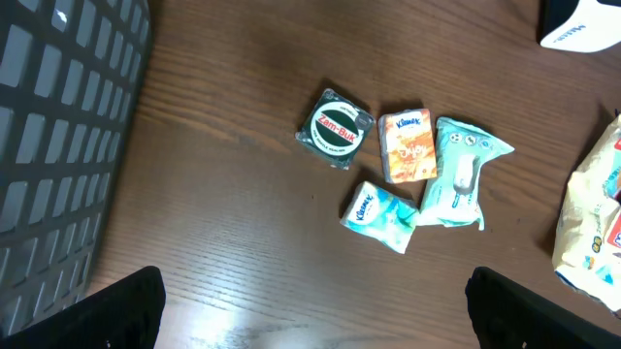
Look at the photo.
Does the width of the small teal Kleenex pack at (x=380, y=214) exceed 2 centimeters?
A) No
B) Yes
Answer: B
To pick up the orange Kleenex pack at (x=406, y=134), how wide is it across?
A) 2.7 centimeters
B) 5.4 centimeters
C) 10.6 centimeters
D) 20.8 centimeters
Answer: B
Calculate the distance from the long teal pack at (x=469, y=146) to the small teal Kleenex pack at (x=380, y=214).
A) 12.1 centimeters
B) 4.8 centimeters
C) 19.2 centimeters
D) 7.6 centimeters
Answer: A
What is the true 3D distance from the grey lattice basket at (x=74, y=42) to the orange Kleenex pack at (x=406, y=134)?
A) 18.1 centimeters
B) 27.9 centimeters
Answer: B
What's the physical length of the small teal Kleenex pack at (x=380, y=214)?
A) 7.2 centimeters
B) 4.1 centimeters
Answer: A
